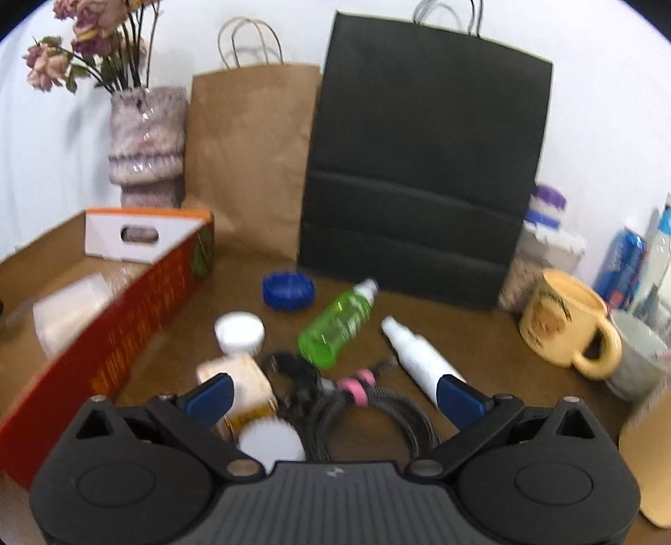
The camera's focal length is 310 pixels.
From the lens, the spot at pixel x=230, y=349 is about 9.3 in away.
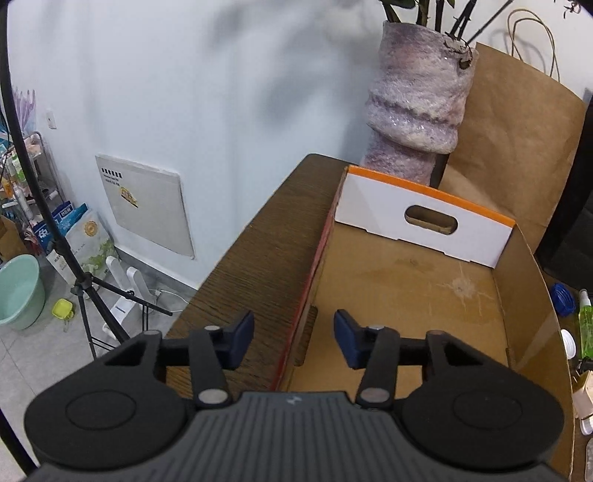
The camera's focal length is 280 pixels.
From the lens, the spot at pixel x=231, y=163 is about 22.4 in away.
